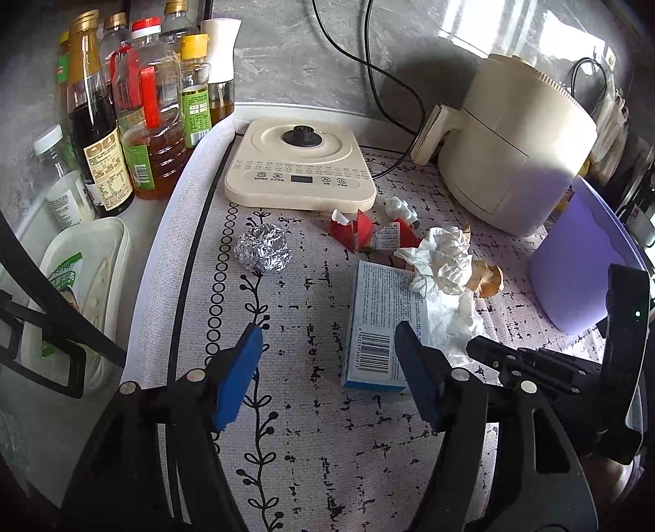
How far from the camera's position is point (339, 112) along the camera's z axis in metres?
0.39

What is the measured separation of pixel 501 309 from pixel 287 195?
0.890 feet

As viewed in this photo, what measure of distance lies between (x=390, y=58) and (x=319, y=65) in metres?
0.12

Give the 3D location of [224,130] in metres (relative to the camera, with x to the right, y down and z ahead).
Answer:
(-0.152, -0.197, 0.319)

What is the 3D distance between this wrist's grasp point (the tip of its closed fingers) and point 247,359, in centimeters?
4.8

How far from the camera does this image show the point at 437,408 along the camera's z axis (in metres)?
0.07

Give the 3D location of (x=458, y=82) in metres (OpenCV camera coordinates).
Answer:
(0.249, -0.339, 0.336)

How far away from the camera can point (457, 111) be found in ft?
0.96

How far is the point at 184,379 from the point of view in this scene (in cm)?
7.1

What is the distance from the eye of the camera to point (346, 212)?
0.865 ft

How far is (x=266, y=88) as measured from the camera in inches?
13.41

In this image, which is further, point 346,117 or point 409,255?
point 346,117

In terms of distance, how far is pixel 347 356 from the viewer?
0.17m

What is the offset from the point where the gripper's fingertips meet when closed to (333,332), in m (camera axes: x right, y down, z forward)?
(0.006, 0.021, 0.065)

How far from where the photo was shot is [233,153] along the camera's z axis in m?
0.33

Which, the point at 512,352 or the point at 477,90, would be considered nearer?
the point at 512,352

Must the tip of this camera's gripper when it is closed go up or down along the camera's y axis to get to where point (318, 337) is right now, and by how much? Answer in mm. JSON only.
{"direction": "down", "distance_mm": 23}

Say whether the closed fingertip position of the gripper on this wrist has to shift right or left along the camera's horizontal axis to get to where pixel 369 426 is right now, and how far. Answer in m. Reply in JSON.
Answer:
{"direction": "right", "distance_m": 0.031}

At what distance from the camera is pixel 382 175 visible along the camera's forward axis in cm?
33.5

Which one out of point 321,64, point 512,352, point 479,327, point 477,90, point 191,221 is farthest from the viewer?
point 321,64

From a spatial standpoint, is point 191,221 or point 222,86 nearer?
point 191,221

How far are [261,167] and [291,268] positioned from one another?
130mm

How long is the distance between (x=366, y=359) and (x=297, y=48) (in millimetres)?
430

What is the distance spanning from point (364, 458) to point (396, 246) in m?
0.19

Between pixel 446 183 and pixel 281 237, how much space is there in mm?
307

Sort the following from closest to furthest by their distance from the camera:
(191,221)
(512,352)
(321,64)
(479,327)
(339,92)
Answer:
(512,352) → (479,327) → (191,221) → (321,64) → (339,92)

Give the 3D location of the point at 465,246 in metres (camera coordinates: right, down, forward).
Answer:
(0.134, -0.016, 0.218)
